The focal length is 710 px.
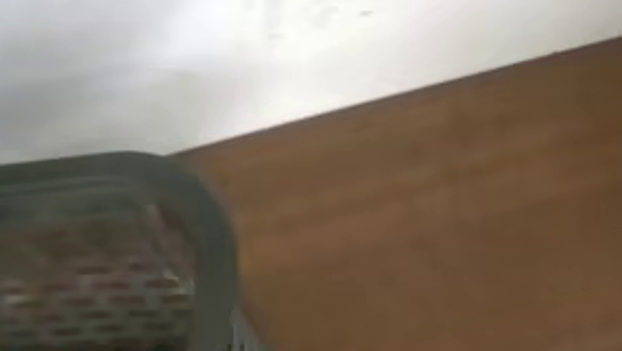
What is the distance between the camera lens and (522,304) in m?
0.560

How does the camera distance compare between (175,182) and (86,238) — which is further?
(86,238)

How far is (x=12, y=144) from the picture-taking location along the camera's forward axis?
0.694 m

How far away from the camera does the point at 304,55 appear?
2.104ft

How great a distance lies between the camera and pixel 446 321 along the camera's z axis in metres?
0.570

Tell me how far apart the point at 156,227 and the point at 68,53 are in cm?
27.6

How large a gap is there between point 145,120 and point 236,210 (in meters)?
0.118

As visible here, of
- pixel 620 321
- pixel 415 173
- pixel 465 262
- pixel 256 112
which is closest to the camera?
pixel 620 321

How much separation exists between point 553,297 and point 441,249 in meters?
0.103

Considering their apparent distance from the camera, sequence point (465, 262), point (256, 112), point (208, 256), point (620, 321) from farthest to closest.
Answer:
point (256, 112) → point (465, 262) → point (620, 321) → point (208, 256)

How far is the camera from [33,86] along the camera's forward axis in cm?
63.3

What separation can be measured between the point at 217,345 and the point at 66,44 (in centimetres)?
36.3

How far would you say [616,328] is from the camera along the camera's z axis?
52.9cm

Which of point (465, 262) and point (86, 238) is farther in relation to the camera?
point (465, 262)

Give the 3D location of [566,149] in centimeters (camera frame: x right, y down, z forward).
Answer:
(23.1, -2.4, 62.1)

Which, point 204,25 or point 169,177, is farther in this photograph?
point 204,25

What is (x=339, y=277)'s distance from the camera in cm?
61.6

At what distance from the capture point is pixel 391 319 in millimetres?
584

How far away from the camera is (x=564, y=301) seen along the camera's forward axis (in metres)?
0.552

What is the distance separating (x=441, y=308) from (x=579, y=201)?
15.3 centimetres

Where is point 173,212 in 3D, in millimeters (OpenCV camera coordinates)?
(-65, 19, 355)

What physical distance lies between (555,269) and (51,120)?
0.463 metres

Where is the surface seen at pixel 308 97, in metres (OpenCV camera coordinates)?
(0.001, -0.073, 0.688)
